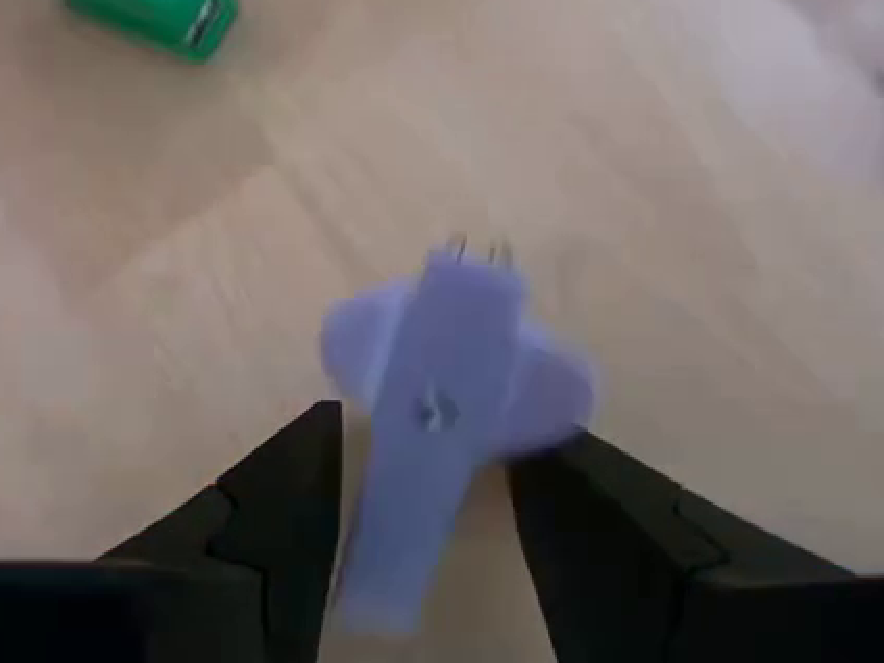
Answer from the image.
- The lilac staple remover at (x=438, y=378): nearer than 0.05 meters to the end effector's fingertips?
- Yes
